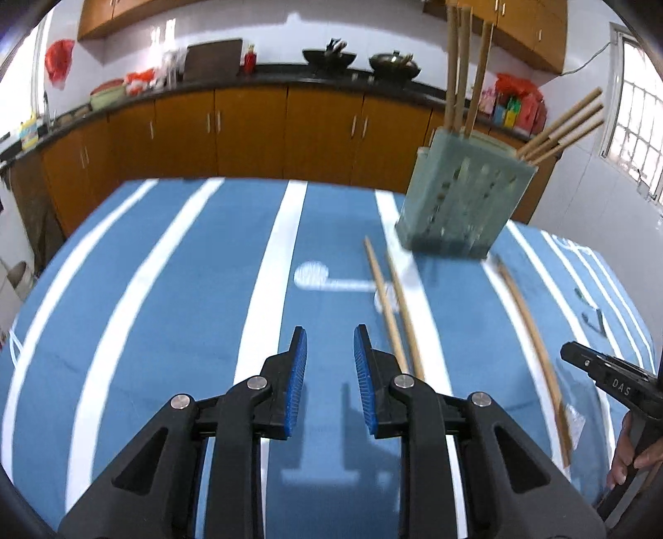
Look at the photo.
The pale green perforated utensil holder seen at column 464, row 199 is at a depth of twenty-four centimetres.
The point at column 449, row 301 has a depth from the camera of twenty-four centimetres.
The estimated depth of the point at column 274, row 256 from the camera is twenty-six centimetres.
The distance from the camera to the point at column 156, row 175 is one hundred twenty-four centimetres.
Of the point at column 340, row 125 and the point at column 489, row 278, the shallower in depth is the point at column 489, row 278.
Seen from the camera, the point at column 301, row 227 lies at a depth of thirty centimetres.
